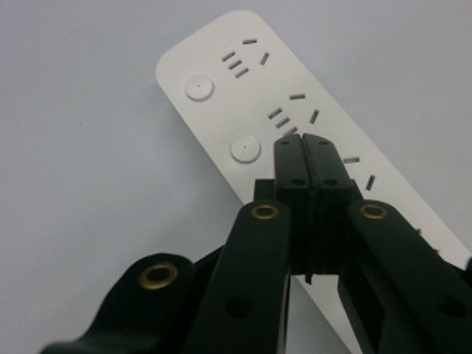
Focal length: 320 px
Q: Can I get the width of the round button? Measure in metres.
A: About 0.013 m.
